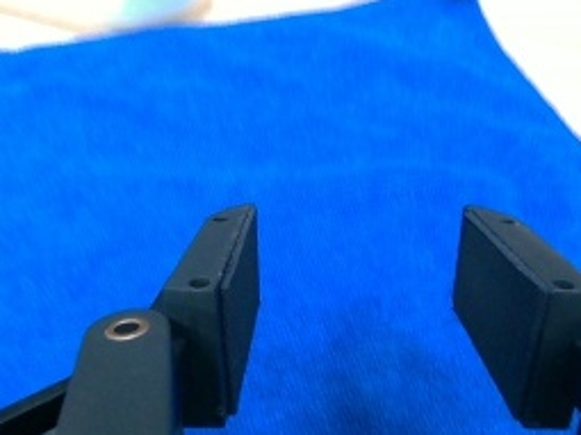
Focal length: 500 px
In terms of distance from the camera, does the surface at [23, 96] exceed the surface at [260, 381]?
yes
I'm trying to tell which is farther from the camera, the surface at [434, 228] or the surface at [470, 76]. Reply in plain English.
The surface at [470, 76] is more distant.
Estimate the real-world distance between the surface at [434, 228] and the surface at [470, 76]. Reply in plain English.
Roughly 8.9 centimeters in a straight line.
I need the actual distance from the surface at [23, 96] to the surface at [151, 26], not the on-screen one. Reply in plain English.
Looks like 7.0 centimeters.
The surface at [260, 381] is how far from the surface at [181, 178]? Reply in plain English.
Straight line: 8.4 centimeters.
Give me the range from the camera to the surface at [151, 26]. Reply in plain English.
That's 24.4 centimeters.
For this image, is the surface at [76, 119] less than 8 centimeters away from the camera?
no
